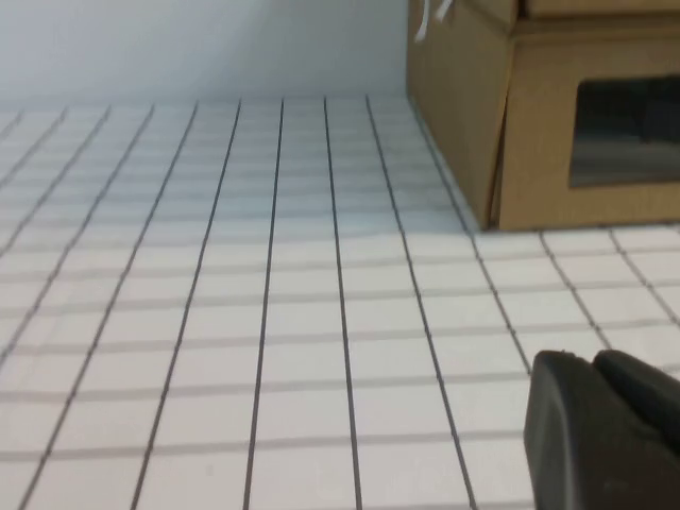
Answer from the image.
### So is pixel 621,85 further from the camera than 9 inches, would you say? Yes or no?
yes

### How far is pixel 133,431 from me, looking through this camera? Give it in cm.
approx. 31.0 centimeters

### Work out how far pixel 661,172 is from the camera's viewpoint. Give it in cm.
approx. 44.4 centimeters

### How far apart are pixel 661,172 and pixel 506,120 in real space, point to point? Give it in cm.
approx. 12.0 centimeters

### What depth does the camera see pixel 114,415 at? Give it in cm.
approx. 31.9 centimeters

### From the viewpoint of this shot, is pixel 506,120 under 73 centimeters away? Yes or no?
yes

